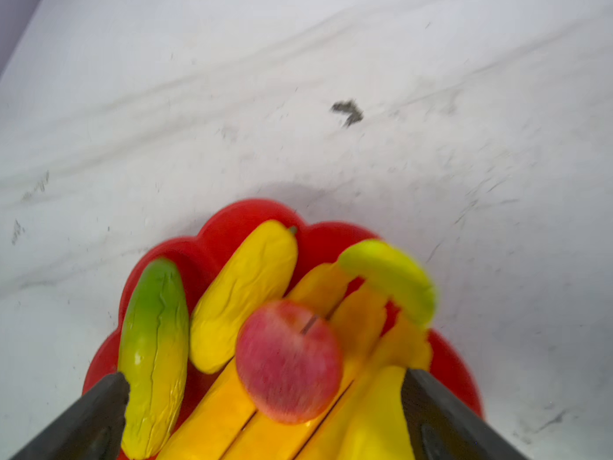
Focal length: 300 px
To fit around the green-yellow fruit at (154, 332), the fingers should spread 1.8 inches.
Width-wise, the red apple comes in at 2.3 inches.
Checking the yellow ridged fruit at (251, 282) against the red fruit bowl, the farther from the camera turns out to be the red fruit bowl.
